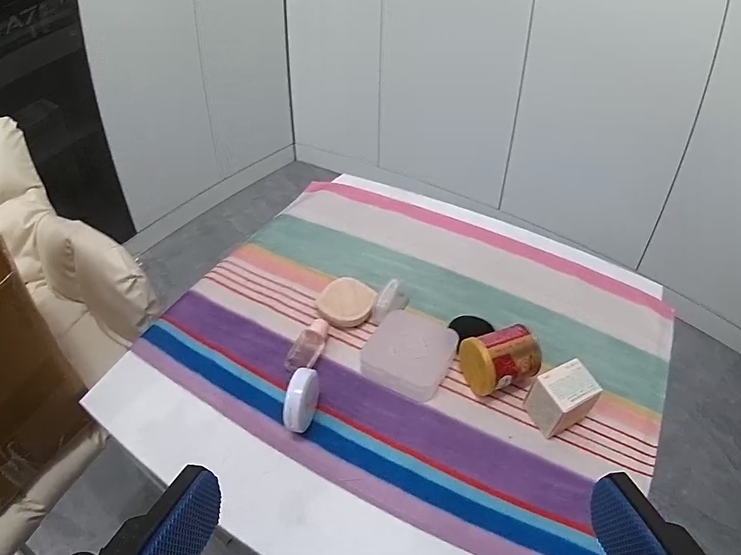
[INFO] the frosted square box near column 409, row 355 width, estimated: 8.5 cm
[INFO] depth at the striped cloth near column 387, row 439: 39.7 cm
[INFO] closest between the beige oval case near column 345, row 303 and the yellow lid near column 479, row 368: the yellow lid
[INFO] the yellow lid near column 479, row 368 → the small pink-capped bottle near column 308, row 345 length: 17.1 cm
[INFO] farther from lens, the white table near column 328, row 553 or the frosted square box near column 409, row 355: the frosted square box
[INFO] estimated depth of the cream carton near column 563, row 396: 37.3 cm
